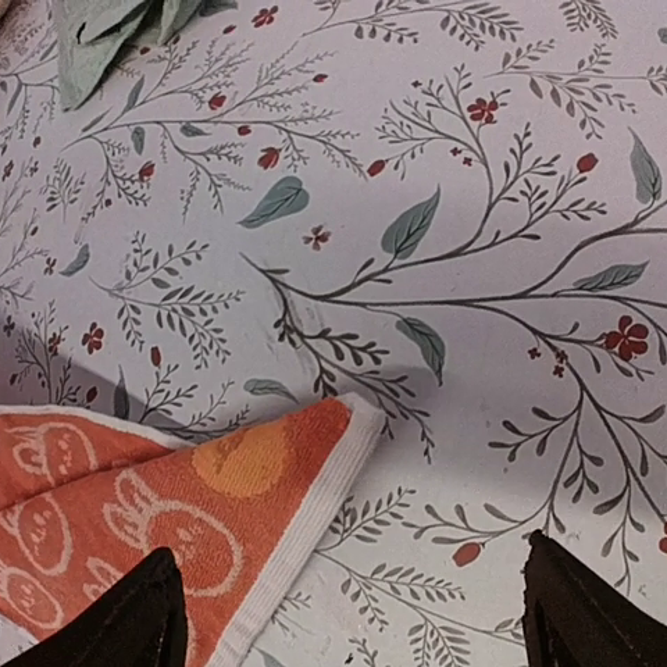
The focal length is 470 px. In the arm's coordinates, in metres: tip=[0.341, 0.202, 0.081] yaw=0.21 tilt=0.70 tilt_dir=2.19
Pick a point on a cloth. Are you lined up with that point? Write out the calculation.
Cloth: at (38, 510)
Where the gripper would land if lowered straight down: (416, 511)
Gap right in the picture: about -0.191 m
Gap up in the picture: about -0.018 m
Picture right, in the arm's axes = (cos(yaw), sin(yaw)) = (cos(0.21), sin(0.21)) = (0.978, 0.208)
Picture up, in the arm's axes = (-sin(yaw), cos(yaw)) = (-0.208, 0.978)
Move = gap right * picture right + gap up * picture up = -0.191 * (0.978, 0.208) + (-0.018) * (-0.208, 0.978) = (-0.183, -0.057) m
Goal = tip + move = (0.341, 0.202) + (-0.183, -0.057) = (0.158, 0.145) m
Length of the move = sqrt((-0.183)^2 + (-0.057)^2) = 0.192 m
Lined up (within 0.02 m)? 0.192 >= 0.02, so no
